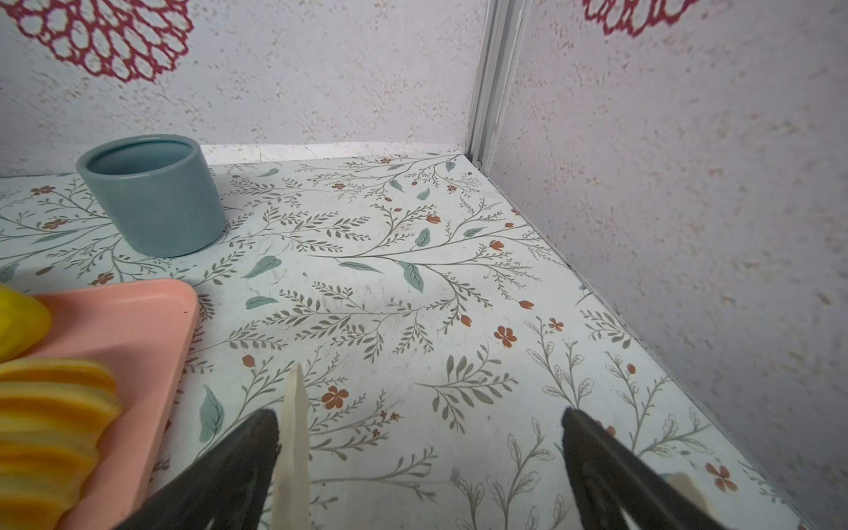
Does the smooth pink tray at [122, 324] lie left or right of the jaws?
left
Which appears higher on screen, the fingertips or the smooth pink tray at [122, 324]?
the smooth pink tray at [122, 324]
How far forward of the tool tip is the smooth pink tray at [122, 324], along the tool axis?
10 cm
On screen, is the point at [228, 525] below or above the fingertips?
below
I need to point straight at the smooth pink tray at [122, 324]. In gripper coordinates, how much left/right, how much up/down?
20 cm left, 4 cm down
